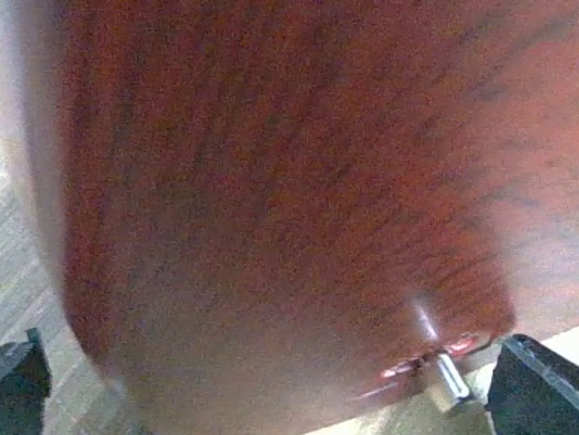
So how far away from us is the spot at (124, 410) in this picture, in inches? 4.2 inches
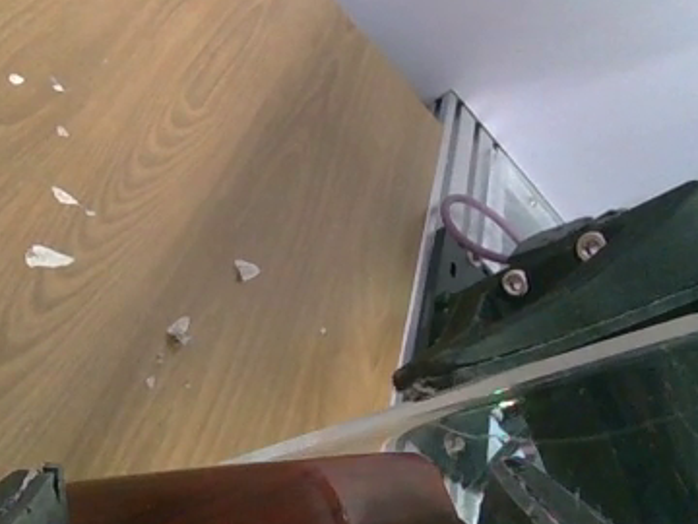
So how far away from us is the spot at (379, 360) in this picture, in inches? 18.2 inches
